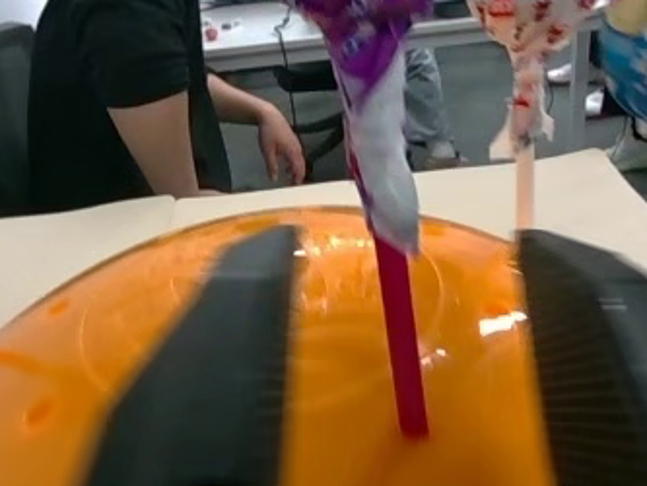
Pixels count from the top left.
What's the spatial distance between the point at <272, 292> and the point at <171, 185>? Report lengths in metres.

1.026 m.

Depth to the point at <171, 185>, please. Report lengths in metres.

1.086 m.

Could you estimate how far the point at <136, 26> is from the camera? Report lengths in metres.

0.977 m.

